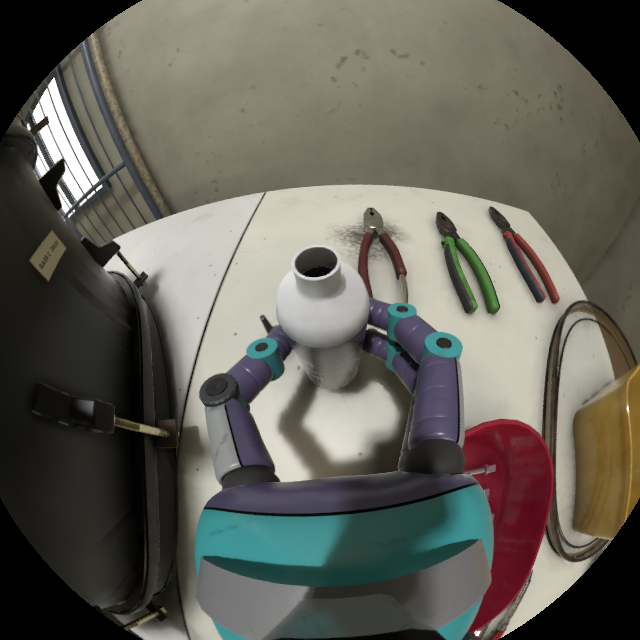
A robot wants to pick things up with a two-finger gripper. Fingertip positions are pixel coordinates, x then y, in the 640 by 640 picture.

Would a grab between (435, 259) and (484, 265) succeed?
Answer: Yes

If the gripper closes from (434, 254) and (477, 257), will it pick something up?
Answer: Yes

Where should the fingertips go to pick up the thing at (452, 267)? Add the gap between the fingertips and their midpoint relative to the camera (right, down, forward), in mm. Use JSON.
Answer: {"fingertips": [[428, 244], [479, 253]], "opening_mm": 72, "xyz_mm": [162, -85, 221]}

